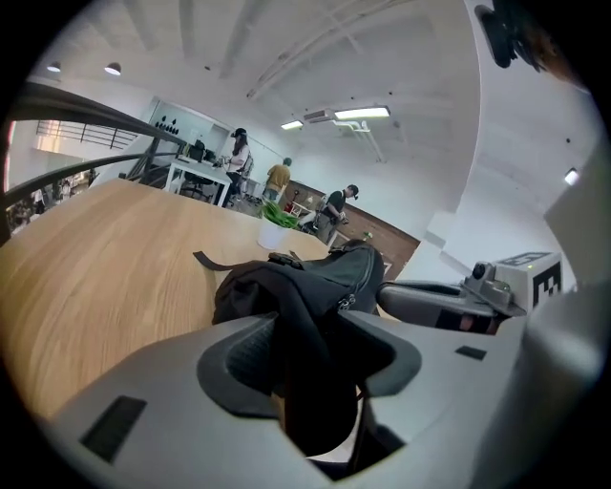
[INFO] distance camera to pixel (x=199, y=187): 260 cm
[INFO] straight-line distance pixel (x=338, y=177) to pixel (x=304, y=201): 124 cm
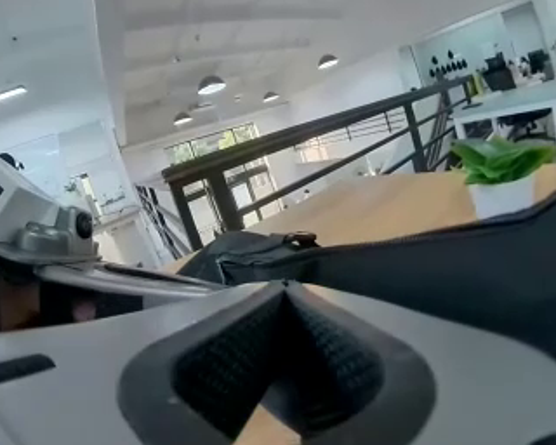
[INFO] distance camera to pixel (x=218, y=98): 623 cm
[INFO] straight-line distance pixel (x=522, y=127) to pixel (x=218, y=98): 640 cm
